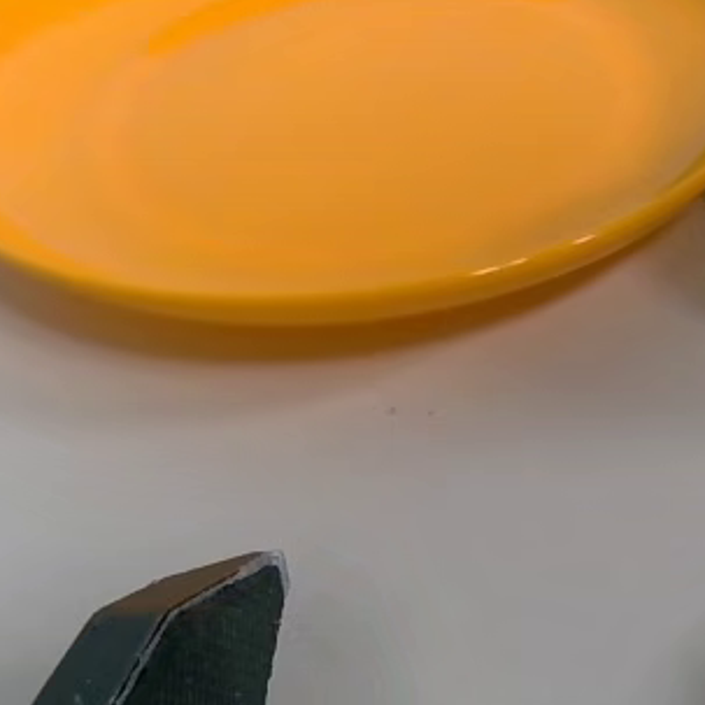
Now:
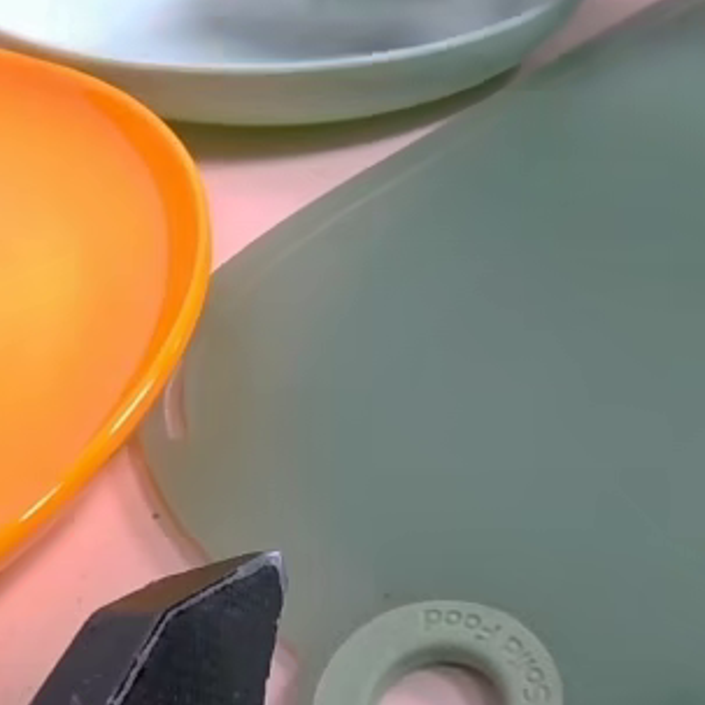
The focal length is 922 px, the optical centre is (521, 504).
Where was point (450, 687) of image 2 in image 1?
out of view
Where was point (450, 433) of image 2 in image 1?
out of view
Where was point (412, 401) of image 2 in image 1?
out of view
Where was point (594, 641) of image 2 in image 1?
out of view
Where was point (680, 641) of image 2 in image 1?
out of view
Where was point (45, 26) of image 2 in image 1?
out of view
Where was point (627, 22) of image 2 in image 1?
out of view
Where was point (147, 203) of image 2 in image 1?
out of view
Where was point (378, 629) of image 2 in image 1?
out of view
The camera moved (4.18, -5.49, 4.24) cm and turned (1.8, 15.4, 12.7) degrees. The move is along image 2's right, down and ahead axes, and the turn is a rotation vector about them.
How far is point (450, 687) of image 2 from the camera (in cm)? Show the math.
Match in image 1: out of view, so can't triangulate
Estimated depth ≈ 13.7 cm
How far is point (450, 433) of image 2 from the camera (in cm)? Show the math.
Match in image 1: out of view, so can't triangulate
Estimated depth ≈ 17.1 cm
